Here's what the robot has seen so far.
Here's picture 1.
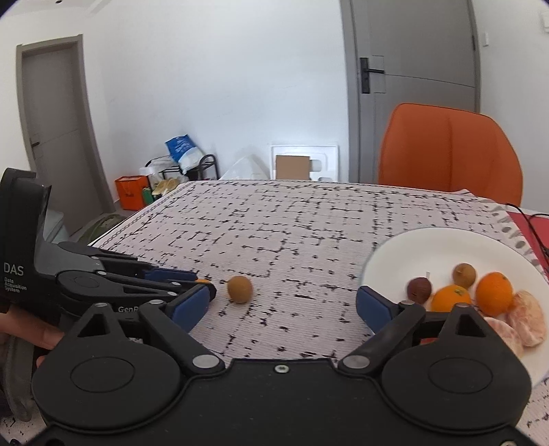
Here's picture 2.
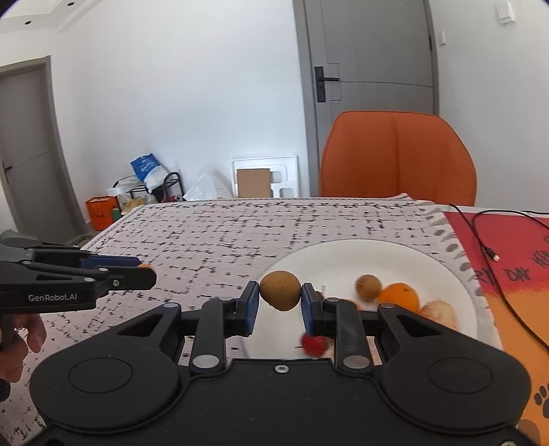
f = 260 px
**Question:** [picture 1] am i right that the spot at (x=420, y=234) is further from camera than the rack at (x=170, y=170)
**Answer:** no

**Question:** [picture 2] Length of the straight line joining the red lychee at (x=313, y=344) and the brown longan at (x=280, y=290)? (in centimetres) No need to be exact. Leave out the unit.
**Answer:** 8

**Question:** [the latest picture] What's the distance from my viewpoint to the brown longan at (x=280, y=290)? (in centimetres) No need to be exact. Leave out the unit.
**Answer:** 13

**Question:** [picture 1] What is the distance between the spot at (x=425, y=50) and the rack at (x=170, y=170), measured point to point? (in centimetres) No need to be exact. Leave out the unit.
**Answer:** 206

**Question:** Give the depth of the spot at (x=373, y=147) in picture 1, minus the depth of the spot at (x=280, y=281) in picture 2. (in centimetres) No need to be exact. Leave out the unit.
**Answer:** 137

